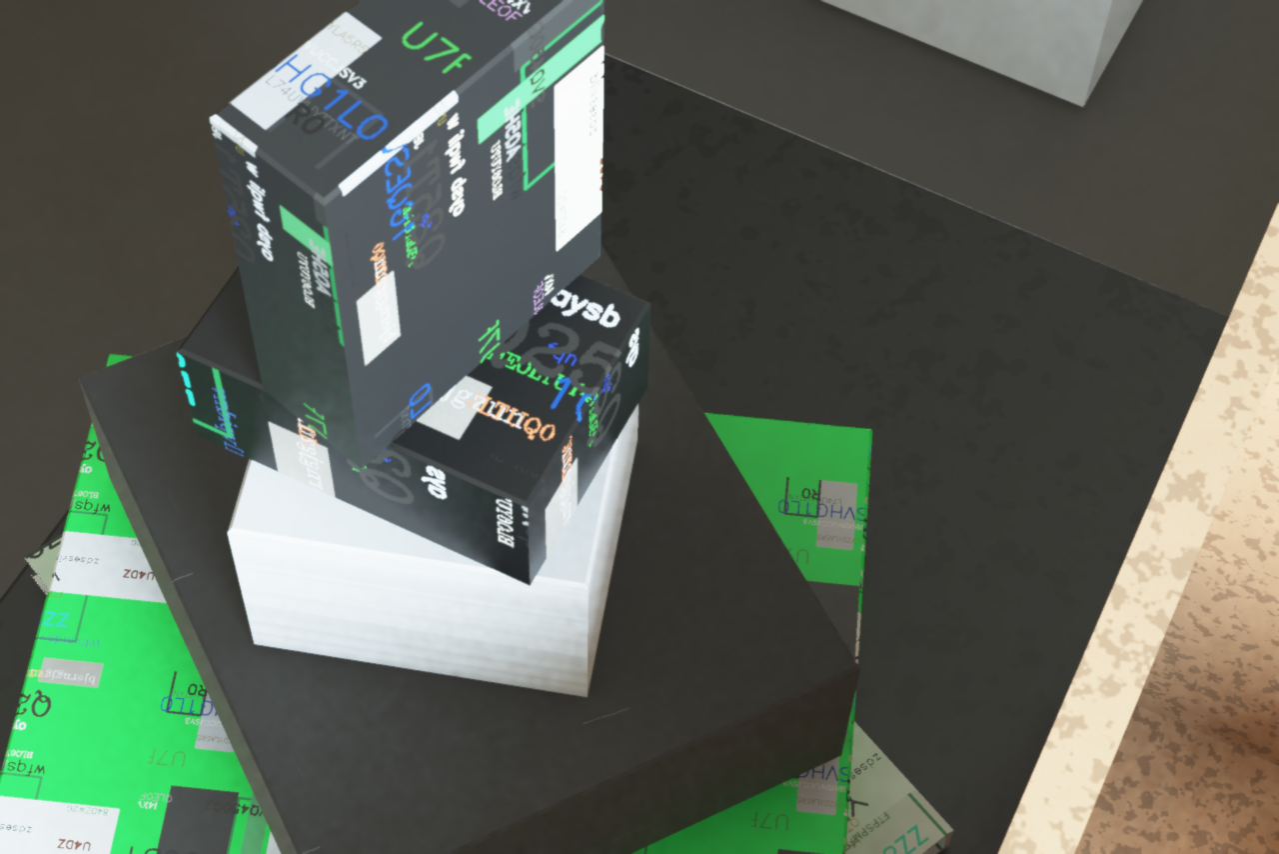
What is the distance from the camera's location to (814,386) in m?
0.72

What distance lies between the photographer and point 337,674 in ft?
1.86

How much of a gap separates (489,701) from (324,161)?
0.18m

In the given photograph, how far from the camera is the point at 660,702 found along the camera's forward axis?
564 millimetres

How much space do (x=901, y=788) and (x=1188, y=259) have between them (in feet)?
4.27

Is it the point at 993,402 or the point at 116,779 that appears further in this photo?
the point at 993,402

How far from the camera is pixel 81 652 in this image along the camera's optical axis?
2.043ft

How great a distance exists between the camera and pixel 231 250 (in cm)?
186.1

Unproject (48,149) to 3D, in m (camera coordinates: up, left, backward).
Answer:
(0.213, 0.453, -1.907)

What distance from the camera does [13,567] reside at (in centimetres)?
171.5

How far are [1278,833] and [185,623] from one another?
28.5cm

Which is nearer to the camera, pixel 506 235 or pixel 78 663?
pixel 506 235

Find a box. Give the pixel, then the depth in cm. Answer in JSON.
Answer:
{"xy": [411, 200], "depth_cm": 44.2}

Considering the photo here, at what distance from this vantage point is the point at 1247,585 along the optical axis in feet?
1.95

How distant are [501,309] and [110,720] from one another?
0.593 ft

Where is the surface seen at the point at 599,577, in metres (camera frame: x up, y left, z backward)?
(-0.033, 0.009, -0.545)

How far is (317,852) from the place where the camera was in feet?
1.78
